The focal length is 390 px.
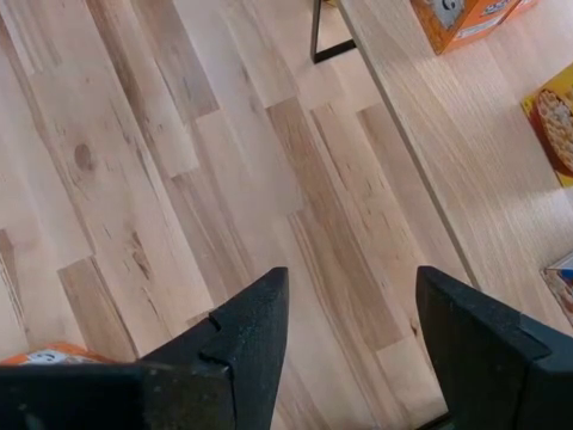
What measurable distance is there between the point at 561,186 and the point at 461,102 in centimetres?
9.6

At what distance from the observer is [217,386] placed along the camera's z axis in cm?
5.6

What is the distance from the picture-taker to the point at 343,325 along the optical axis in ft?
1.320

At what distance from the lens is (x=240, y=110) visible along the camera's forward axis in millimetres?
432

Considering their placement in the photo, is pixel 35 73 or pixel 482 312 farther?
pixel 35 73

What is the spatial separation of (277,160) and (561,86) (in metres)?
0.268

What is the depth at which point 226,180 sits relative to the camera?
424 millimetres

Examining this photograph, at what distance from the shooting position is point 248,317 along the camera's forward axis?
0.248 ft

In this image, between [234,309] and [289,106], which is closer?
[234,309]

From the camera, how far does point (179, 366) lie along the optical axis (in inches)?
2.31

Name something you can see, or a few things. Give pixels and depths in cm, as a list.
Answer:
- shelf (457,169): 27.0 cm

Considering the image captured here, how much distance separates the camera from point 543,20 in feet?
0.919

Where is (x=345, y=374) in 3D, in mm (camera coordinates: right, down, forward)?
(62, 165, 396)

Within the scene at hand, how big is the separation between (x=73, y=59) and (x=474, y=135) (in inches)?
16.67

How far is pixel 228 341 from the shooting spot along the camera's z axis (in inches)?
2.61

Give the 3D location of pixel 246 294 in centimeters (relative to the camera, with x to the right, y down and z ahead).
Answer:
(-0.9, 1.8, 8.8)

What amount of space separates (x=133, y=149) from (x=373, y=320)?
1.031ft

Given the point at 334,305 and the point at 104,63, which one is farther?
the point at 104,63
